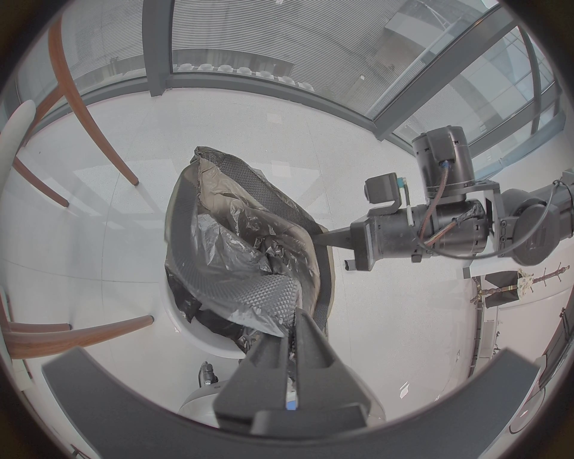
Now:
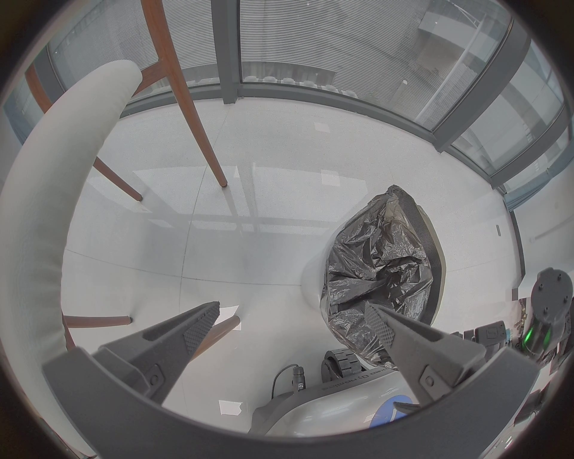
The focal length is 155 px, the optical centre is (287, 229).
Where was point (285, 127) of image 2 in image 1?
[207, 117]
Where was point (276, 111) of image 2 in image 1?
[202, 101]
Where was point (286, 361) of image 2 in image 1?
[205, 360]
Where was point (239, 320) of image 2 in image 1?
[153, 319]
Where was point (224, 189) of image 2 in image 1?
[137, 187]
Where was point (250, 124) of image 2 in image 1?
[172, 116]
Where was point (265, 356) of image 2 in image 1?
[184, 355]
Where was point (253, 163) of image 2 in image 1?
[167, 157]
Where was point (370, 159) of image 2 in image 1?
[296, 147]
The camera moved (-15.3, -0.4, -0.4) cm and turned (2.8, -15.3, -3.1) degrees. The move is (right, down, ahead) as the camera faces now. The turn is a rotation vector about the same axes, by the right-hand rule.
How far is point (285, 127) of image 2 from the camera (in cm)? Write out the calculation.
Match in image 1: (207, 117)
Lens distortion: too large to triangulate
Depth by eye ≈ 62.0 cm
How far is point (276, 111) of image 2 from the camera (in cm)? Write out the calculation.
Match in image 1: (202, 101)
Lens distortion: too large to triangulate
Depth by eye ≈ 65.4 cm
